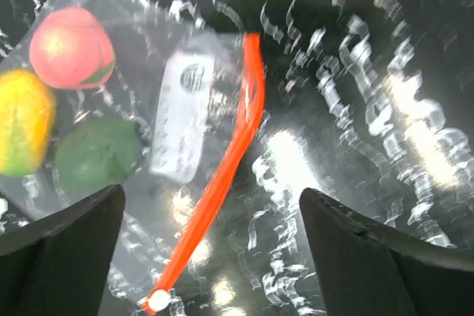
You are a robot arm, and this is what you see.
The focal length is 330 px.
Q1. Which side border of the image, left or right, has more space between it and the green fruit near (96, 155)?
A1. Right

Q2. From the wrist camera's view, on which side of the gripper, right or left, could another object sit while sharing the green fruit near (96, 155)'s side?
A2. Left

